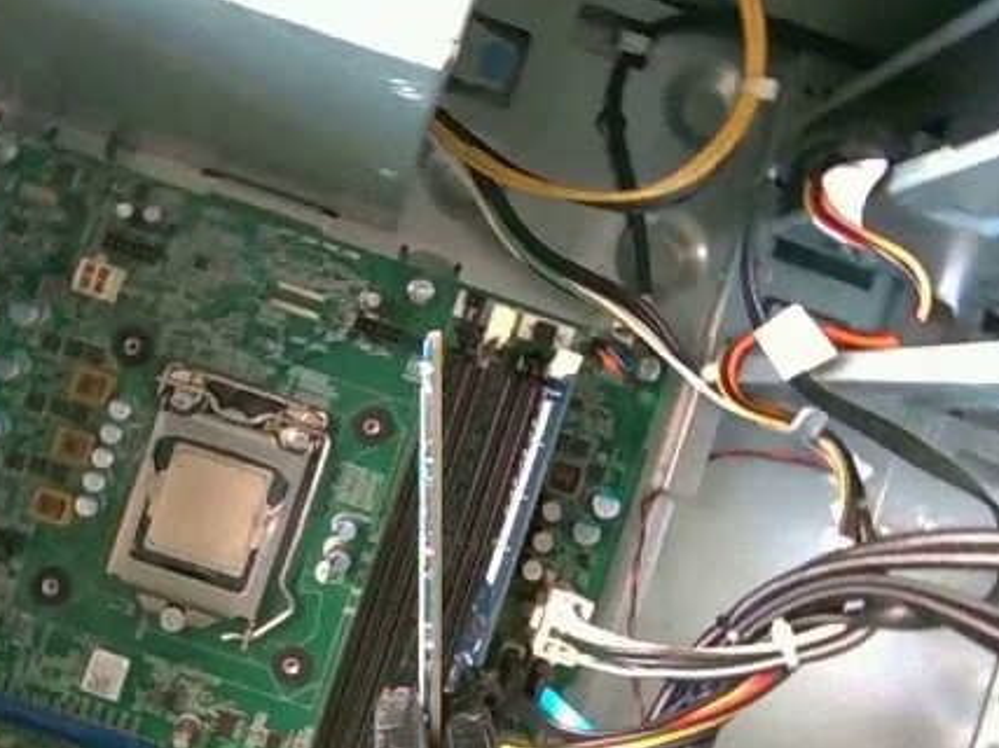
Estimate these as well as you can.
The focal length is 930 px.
(1) What would you say the width of the processor socket located at (235, 454) is? Tell me briefly.
Solution: Around 2.0 in across.
(2) Checking: how far is the motherboard located at (94, 520) from my camera right now? Tell me briefly.
Solution: Approximately 10.8 in.
(3) How far is the processor socket located at (235, 454) from me, looking through this camera? Tell me briefly.
Solution: Close to 10.6 in.
(4) The processor socket located at (235, 454) length? Answer in a sentence.
Solution: My estimate is 2.8 in.
